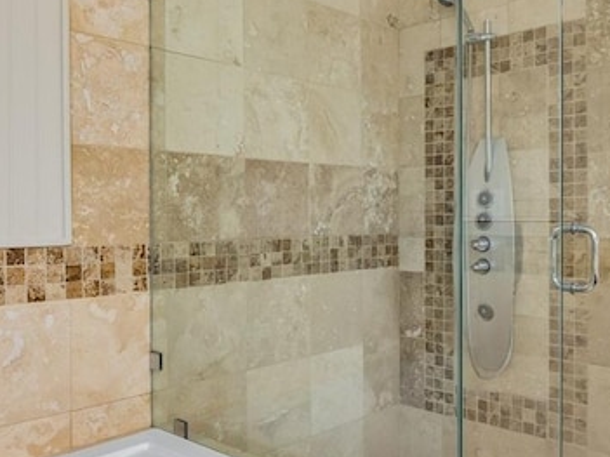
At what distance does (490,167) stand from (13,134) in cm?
116

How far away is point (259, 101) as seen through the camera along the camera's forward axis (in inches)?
69.3

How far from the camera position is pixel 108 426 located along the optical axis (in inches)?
71.2

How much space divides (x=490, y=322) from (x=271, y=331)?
602 mm

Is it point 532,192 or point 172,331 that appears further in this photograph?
point 172,331

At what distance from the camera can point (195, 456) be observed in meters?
1.64

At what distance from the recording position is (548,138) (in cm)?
157

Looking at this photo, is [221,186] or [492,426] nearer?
[492,426]

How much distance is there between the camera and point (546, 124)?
5.16 ft

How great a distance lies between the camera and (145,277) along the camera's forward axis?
1.88 metres

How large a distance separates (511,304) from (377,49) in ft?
2.41

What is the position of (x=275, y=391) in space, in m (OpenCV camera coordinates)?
(-0.08, 0.45, 1.75)

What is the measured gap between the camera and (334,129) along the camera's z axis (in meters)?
1.72

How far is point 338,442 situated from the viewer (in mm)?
1656

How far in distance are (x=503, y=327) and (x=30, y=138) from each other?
126 centimetres

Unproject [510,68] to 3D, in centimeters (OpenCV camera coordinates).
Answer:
(50, -39, 150)

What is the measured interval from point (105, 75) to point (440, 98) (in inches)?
36.1

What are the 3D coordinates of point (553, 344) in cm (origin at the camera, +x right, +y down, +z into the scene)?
(64, 30, 158)

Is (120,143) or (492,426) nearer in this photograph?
(492,426)

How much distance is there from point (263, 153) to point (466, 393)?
32.8 inches

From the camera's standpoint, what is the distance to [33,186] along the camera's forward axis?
164cm
